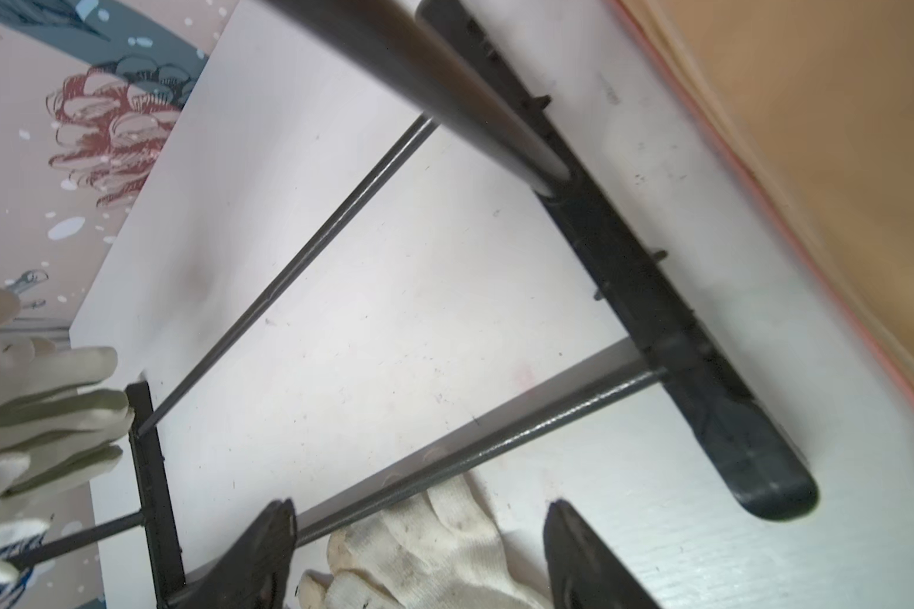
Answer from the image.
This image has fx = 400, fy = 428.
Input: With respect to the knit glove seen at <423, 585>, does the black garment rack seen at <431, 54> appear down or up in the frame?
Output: Up
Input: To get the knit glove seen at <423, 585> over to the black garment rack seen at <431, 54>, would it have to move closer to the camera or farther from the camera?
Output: Closer
